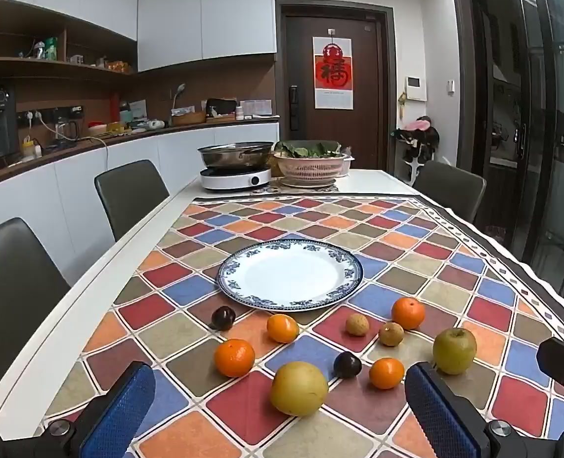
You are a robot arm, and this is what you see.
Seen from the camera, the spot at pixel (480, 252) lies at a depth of 0.534 meters.
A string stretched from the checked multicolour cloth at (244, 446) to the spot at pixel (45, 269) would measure 0.831 meters.
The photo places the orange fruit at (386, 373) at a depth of 0.239 meters.
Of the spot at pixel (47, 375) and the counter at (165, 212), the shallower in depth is the spot at pixel (47, 375).
